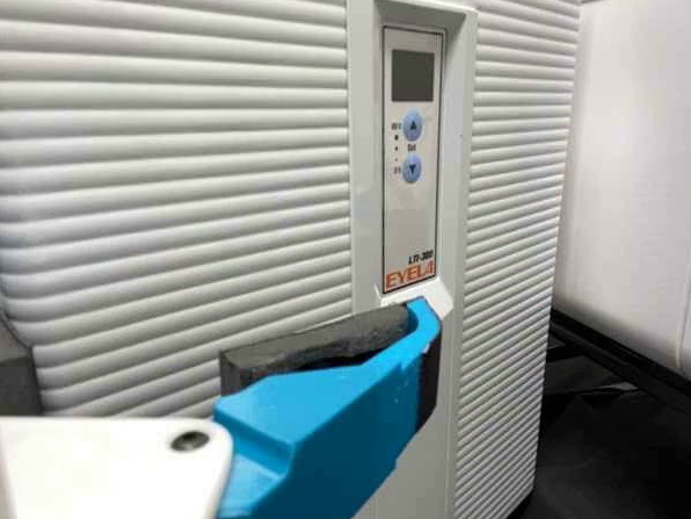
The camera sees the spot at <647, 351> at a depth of 35 centimeters.
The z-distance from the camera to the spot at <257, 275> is 19 centimeters.
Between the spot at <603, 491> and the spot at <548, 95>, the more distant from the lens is the spot at <603, 491>.
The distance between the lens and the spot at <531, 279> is 34 centimeters.
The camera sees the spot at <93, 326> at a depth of 16 centimeters.
